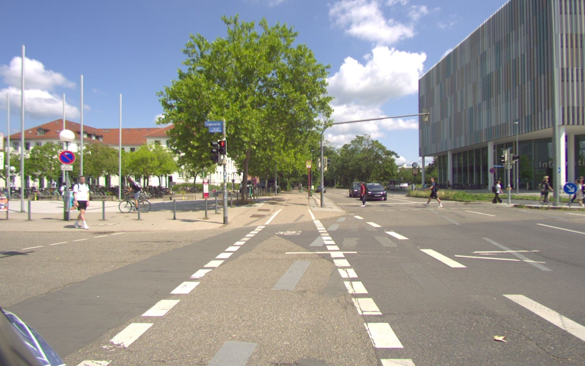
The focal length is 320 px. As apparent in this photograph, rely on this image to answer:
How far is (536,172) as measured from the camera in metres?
51.4

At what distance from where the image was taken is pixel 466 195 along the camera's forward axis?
24.1 metres

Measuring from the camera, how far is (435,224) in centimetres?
1070

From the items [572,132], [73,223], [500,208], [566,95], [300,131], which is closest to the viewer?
[73,223]

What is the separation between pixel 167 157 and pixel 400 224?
34.2 m

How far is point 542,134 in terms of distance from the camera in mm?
49536

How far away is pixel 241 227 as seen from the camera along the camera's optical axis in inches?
424

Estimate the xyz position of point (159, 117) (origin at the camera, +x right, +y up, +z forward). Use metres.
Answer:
(-7.82, 3.78, 18.64)

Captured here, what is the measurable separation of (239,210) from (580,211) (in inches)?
595

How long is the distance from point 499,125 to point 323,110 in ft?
143

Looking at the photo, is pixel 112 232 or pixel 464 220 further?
pixel 464 220

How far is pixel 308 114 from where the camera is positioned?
901 inches

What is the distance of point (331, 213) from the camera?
1574 centimetres

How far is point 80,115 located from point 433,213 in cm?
2586

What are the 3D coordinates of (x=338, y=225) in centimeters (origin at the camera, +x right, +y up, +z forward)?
(155, -139, 1080)

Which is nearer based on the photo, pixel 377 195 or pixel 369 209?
pixel 369 209

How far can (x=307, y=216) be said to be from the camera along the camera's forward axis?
14357 millimetres

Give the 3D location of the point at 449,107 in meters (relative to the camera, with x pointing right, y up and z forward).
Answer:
(32.58, 15.09, 66.55)

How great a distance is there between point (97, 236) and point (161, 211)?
25.0 feet

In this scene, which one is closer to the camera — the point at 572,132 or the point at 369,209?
the point at 369,209

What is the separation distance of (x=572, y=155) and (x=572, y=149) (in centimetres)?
94

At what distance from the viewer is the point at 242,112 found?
54.3 feet

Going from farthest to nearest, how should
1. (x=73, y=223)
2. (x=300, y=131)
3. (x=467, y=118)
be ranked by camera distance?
1. (x=467, y=118)
2. (x=300, y=131)
3. (x=73, y=223)
